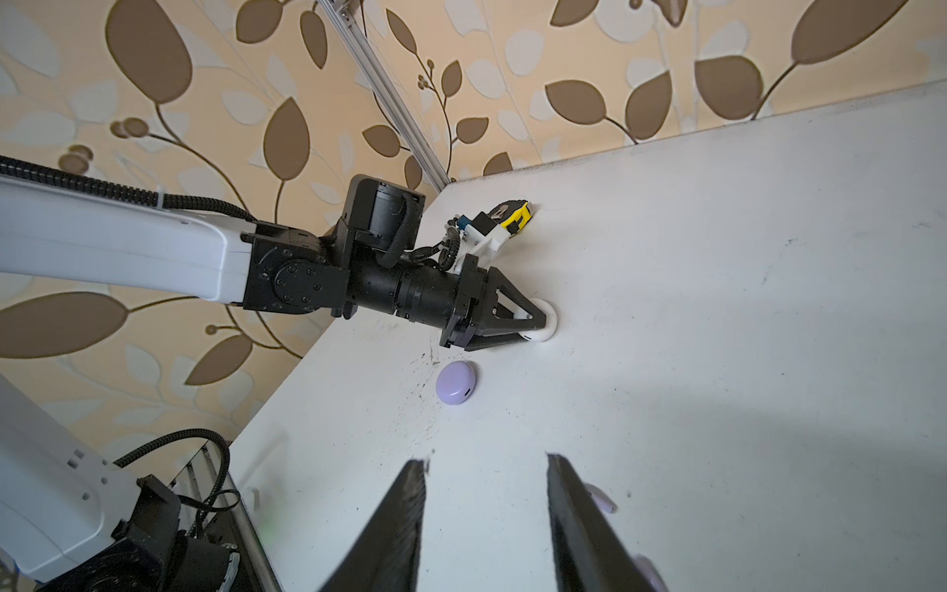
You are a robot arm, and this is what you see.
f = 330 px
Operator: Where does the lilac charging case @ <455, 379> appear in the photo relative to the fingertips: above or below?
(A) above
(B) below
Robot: A
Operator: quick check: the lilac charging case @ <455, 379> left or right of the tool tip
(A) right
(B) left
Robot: B
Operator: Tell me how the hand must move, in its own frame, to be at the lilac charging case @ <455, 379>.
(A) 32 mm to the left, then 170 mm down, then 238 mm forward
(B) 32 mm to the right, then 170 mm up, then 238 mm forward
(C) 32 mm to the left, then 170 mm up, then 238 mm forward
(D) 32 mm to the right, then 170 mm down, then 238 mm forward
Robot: A
